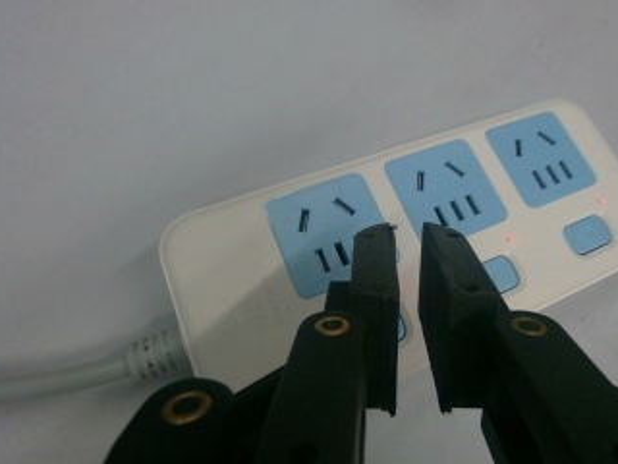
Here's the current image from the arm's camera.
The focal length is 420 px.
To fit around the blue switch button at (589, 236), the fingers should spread 1.1 cm.
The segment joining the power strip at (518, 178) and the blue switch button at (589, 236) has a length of 3.2 cm.
